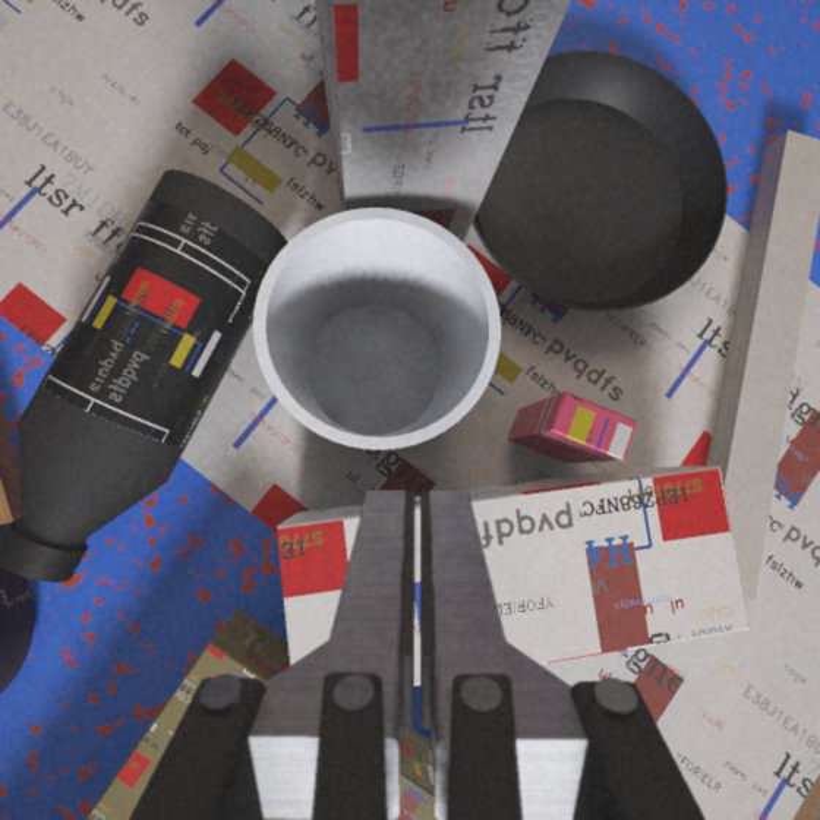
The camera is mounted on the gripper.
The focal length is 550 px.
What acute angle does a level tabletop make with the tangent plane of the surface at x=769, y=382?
approx. 0 degrees
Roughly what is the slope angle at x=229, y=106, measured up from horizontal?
approx. 0 degrees
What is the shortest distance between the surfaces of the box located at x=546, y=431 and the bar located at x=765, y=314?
approx. 7.2 cm
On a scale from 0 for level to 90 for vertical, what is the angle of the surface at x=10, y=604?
approx. 90 degrees
